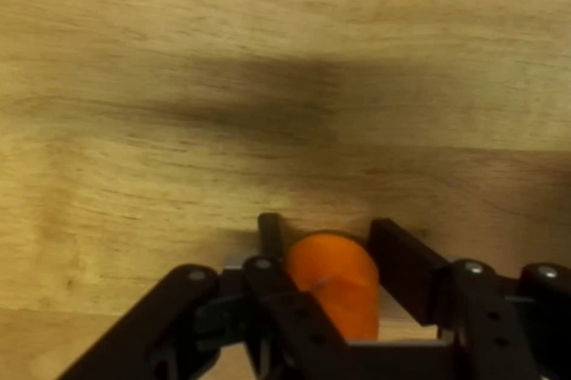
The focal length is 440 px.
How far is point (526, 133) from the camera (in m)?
0.15
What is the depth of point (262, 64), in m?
0.15
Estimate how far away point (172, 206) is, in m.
0.17
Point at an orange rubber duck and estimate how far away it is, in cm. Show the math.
Location: (333, 267)
Edges: (303, 238), (378, 320)
Size in pixels = sqrt((378 - 303)^2 + (320 - 238)^2) = 111 px
True size ≈ 3.7 cm
Distance = focal length * true size / size in pixels = 440 * 3.7 / 111 = 14.7 cm
